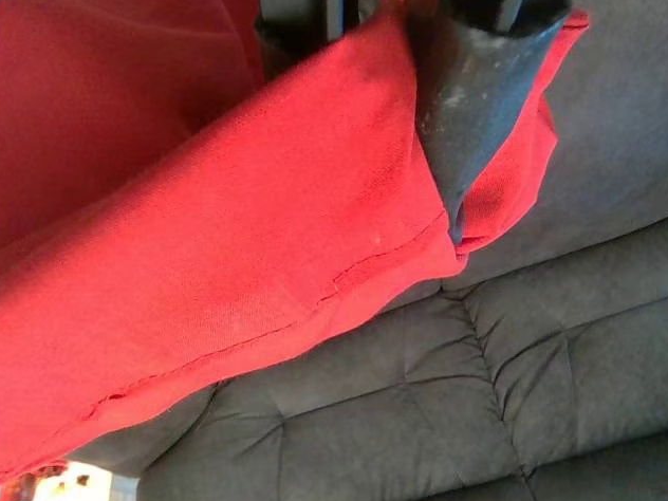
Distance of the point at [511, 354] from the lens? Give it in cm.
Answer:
73.5 centimeters
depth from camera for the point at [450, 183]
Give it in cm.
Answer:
6.7 centimeters
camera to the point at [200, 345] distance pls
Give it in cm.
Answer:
7.1 centimeters
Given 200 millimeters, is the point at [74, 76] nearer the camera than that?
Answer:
yes
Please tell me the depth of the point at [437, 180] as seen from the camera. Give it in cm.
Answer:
6.7 centimeters
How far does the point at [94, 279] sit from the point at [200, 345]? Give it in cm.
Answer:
2.0 centimeters
